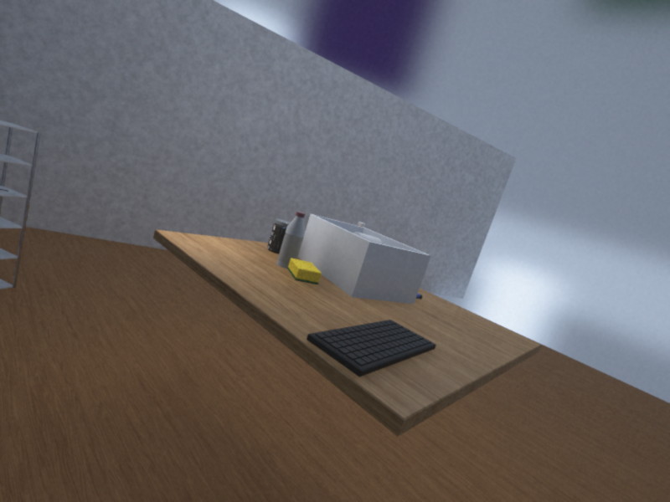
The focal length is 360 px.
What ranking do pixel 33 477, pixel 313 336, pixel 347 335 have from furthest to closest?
pixel 33 477 > pixel 347 335 > pixel 313 336

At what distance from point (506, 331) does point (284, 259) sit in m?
0.775

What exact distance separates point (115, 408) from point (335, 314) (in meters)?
1.237

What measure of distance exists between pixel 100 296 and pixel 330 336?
2335 mm

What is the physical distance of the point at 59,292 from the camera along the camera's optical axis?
90.30 inches

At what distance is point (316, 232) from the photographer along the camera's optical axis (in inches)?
49.88

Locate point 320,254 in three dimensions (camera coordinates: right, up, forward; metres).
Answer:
(-0.050, -0.013, 1.219)

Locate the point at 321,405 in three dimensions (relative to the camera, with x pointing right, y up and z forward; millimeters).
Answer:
(-76, -847, 1961)

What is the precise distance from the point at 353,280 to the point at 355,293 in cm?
3.7

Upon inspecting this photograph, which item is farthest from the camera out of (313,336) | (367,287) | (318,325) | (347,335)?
(367,287)

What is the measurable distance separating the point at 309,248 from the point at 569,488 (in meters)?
1.959

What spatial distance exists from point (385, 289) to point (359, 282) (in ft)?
0.349

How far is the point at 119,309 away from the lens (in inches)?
91.14

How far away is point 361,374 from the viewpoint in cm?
58.7

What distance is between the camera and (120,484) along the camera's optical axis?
46.87 inches

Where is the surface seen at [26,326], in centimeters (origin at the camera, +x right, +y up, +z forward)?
(-159.8, -39.2, 185.2)

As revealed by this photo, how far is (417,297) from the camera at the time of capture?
126.8 centimetres

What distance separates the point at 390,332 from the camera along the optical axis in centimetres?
79.4

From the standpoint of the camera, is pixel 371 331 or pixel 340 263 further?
pixel 340 263

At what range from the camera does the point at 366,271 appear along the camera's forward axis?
103.8 cm

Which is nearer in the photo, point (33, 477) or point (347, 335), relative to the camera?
point (347, 335)

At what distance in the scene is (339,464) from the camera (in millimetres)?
1575

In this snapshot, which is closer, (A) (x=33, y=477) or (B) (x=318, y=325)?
(B) (x=318, y=325)
